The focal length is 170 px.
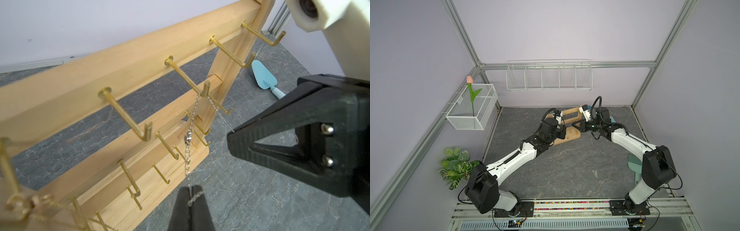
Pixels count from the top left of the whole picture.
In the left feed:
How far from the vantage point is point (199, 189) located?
0.305 feet

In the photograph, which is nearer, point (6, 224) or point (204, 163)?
point (6, 224)

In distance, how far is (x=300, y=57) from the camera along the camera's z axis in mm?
614

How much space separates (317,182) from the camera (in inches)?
4.32

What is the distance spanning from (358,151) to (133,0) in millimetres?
462

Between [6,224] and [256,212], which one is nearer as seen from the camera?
[6,224]

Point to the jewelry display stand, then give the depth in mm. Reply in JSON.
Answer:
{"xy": [96, 73], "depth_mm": 77}

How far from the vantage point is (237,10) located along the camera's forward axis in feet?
0.420

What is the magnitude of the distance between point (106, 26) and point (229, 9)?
1.289 feet

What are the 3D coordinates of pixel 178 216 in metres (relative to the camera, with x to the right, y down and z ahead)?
(-0.003, 0.038, 0.076)

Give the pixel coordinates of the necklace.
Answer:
[188, 144]

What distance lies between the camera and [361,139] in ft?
0.302

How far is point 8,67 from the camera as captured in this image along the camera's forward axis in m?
0.375

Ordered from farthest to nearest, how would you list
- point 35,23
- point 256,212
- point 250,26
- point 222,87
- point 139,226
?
point 35,23
point 256,212
point 139,226
point 222,87
point 250,26

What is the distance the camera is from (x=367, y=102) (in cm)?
8.5

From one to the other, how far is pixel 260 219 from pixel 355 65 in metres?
0.298

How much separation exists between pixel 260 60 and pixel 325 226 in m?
0.419

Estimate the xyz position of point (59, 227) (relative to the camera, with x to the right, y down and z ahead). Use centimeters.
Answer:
(-9.1, 7.5, 13.5)

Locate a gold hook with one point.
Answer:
(205,91)

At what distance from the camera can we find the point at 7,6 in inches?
12.40
